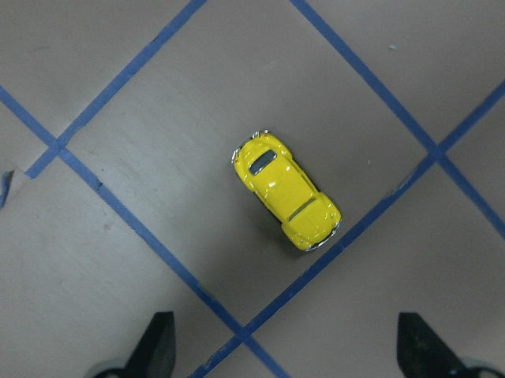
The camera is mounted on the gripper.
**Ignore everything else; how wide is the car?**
0.042 m

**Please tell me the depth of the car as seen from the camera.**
0.299 m

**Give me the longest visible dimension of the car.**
0.112 m

